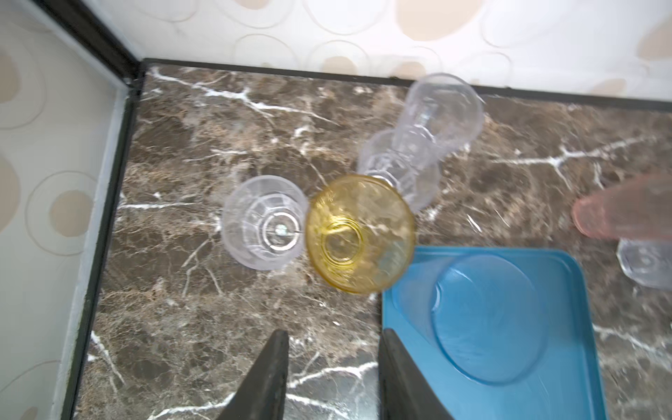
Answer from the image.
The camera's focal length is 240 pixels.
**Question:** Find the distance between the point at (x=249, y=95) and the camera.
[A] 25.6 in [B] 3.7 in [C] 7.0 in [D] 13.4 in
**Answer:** [D] 13.4 in

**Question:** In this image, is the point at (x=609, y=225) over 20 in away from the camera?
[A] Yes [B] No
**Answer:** [B] No

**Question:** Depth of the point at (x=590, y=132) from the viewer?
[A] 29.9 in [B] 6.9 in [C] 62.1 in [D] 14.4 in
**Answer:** [D] 14.4 in

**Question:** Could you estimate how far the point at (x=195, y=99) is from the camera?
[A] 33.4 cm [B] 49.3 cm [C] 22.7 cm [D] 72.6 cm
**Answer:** [A] 33.4 cm

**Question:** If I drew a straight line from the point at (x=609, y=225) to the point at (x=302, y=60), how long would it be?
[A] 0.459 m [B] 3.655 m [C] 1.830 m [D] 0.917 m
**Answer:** [A] 0.459 m

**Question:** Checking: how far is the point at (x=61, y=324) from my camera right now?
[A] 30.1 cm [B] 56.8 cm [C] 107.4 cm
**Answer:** [A] 30.1 cm

